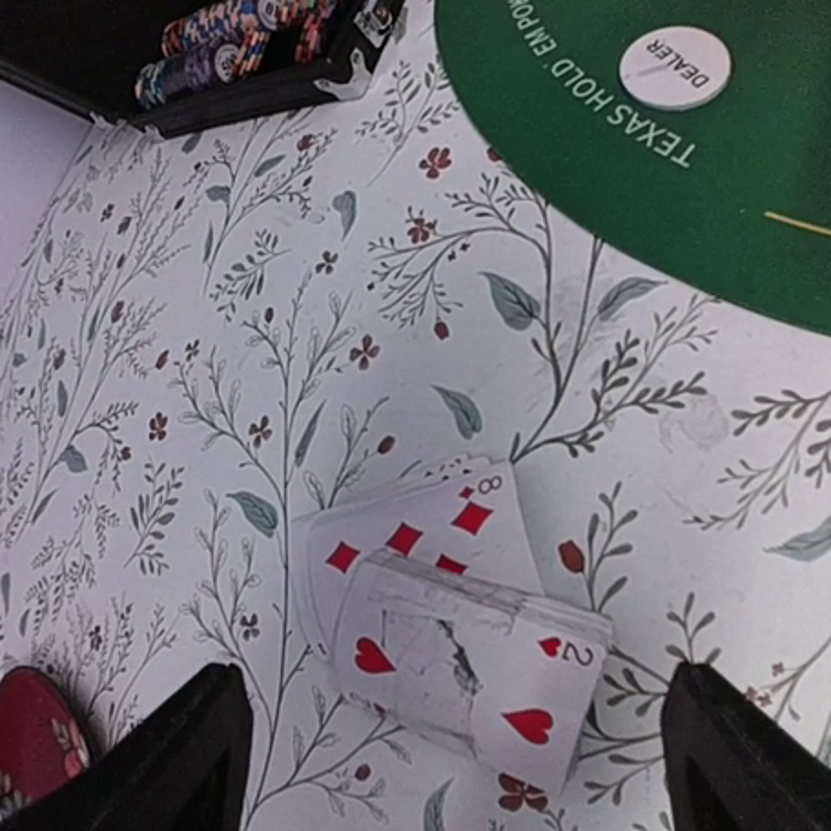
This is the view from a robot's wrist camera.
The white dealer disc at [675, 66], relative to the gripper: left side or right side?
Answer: Right, judging by the image.
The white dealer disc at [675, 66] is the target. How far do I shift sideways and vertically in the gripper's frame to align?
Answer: Shift 9.0 cm right and 11.1 cm up.
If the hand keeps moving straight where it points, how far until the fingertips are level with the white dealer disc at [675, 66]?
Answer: The white dealer disc at [675, 66]: 19.7 cm.
